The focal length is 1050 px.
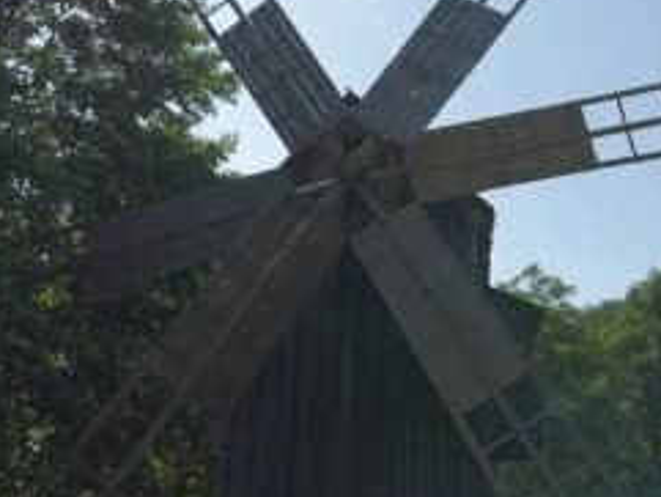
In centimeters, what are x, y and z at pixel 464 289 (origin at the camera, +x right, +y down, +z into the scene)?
(157, 47, 1217)

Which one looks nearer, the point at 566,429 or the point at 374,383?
the point at 374,383

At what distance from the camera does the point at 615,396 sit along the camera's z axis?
64.0m

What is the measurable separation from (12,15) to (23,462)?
7.32 metres

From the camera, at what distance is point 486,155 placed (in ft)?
42.7

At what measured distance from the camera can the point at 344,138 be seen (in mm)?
13666

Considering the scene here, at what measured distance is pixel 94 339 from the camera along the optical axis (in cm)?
1671

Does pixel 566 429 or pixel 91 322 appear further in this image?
pixel 566 429

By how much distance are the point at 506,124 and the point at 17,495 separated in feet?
31.4

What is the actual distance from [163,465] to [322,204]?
780 centimetres

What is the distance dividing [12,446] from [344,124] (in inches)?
282

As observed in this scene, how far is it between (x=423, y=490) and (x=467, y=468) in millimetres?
924

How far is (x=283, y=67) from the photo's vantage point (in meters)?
14.9

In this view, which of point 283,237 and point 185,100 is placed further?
point 185,100

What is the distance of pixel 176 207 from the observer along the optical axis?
48.5ft

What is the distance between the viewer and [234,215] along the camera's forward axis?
1432 cm

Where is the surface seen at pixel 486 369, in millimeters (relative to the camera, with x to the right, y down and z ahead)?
(1786, 1362, 11931)

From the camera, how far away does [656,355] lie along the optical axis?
7183 centimetres

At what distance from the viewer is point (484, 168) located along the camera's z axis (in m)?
13.0

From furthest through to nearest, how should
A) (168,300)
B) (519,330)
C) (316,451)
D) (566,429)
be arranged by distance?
(566,429), (168,300), (519,330), (316,451)

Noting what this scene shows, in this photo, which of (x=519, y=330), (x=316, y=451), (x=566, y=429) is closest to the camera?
(x=316, y=451)

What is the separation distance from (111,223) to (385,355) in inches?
189

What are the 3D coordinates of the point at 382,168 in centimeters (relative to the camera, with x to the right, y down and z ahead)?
(68, -102, 1340)
